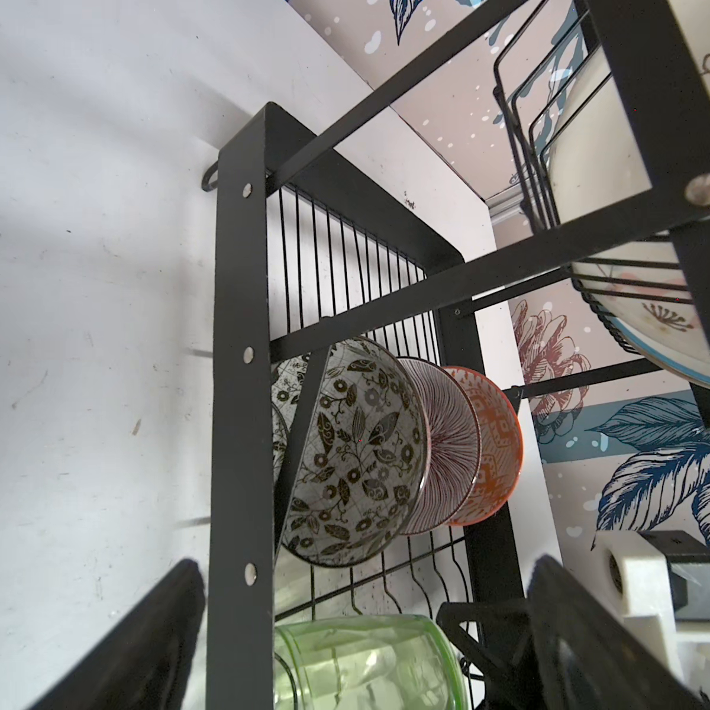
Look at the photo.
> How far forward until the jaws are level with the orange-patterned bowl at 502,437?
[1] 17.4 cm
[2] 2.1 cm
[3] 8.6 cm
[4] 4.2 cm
1
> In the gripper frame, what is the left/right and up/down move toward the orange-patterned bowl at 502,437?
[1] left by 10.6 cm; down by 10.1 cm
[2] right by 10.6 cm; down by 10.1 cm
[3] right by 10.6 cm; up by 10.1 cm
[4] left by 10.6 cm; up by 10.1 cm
2
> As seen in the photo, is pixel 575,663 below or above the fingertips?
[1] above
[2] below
2
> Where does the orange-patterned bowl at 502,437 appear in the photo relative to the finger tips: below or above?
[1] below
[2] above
2
